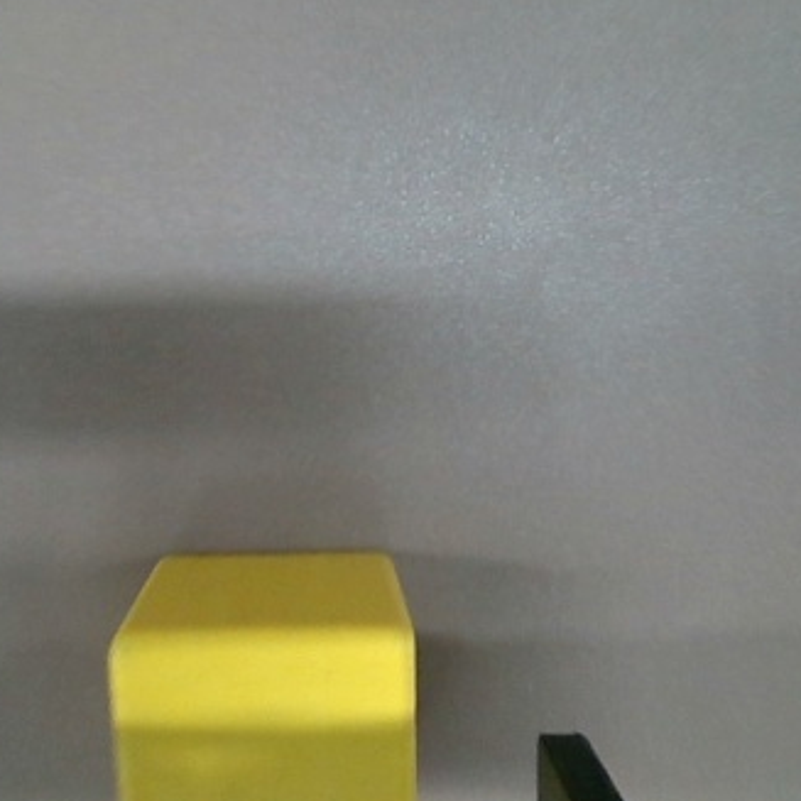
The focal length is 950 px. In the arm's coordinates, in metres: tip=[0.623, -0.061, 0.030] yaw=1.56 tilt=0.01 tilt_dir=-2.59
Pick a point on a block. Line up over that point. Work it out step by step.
Block: pixel (258, 665)
Spot straight below the gripper: (259, 755)
Error right in the image ≈ 0.001 m
Error up in the image ≈ 0.019 m
Image right, in the arm's axes = (cos(yaw), sin(yaw)) = (cos(1.56), sin(1.56)) = (0.011, 1.000)
Image up, in the arm's axes = (-sin(yaw), cos(yaw)) = (-1.000, 0.011)
Move = error right × image right + error up × image up = 0.001 × (0.011, 1.000) + 0.019 × (-1.000, 0.011) = (-0.019, 0.001) m
New position = tip + move = (0.623, -0.061) + (-0.019, 0.001) = (0.604, -0.060) m
Distance to move = √((-0.019)² + 0.001²) = 0.019 m
Lined up already (within 0.02 m)? 0.019 < 0.02, so yes
